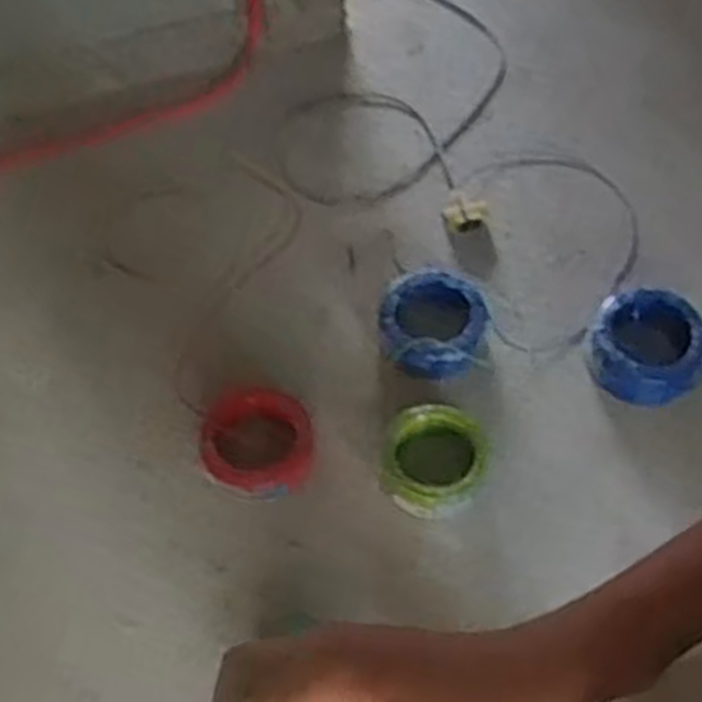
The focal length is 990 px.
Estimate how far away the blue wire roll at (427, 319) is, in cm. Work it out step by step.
Edge pixels: (433, 268), (433, 383)
Physical size ≈ 21.1 cm
Size in the image = 383 − 268 = 115 px
Distance = focal length × physical size ÷ size in the image = 990 × 21.1 ÷ 115 = 181.6 cm
